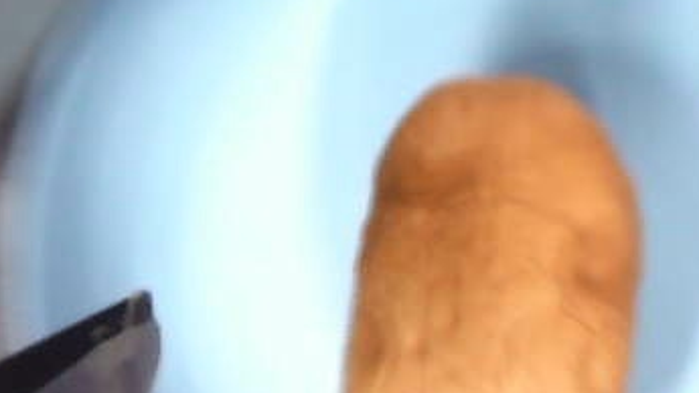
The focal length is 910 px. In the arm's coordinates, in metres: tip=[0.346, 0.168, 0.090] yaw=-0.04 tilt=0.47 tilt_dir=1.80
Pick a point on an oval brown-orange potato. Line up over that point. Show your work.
Oval brown-orange potato: pixel (499, 264)
Going straight down, the gripper lands at: (493, 305)
Offset right in the picture ≈ 0.001 m
Offset up in the picture ≈ 0.007 m
Picture right, in the arm's axes = (cos(yaw), sin(yaw)) = (cos(-0.04), sin(-0.04)) = (0.999, -0.040)
Picture up, in the arm's axes = (-sin(yaw), cos(yaw)) = (0.040, 0.999)
Move = offset right · picture right + offset up · picture up = 0.001 · (0.999, -0.040) + 0.007 · (0.040, 0.999) = (0.001, 0.007) m
Goal = tip + move = (0.346, 0.168) + (0.001, 0.007) = (0.347, 0.175) m
Distance to move = √(0.001² + 0.007²) = 0.007 m
Lined up before moving (within 0.02 m)? 0.007 < 0.02, so yes
